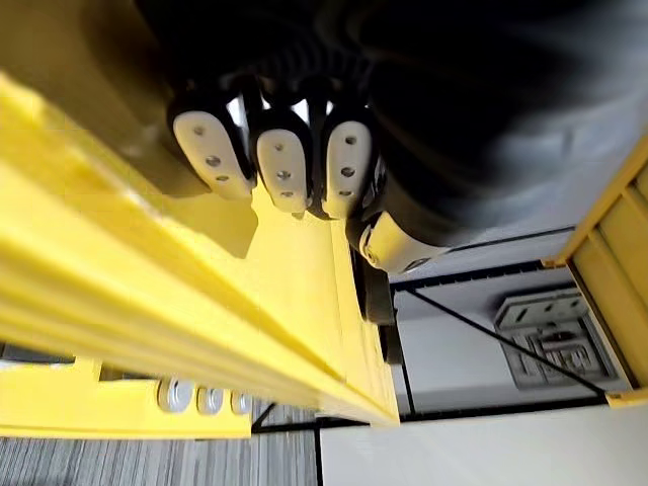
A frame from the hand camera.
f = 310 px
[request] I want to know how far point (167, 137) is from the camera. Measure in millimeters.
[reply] 133 millimeters.
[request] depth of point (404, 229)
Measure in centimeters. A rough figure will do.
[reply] 8 centimeters.
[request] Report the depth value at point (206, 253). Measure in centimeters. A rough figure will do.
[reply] 9 centimeters.
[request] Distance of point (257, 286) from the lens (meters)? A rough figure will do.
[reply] 0.12 meters.
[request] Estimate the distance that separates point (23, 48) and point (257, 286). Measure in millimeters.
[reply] 103 millimeters.
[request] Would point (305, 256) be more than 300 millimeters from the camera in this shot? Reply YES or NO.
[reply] NO.
